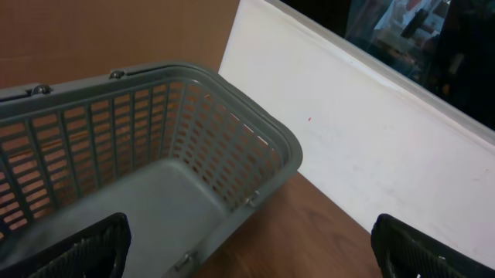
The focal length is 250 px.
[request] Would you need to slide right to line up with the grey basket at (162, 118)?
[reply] No.
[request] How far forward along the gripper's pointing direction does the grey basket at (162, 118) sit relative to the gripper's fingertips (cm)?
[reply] 39.2
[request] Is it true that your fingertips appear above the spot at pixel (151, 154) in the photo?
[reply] No.
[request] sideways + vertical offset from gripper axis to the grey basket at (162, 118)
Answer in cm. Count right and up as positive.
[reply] [-17.1, -10.8]
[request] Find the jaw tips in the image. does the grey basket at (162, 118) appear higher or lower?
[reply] Higher.
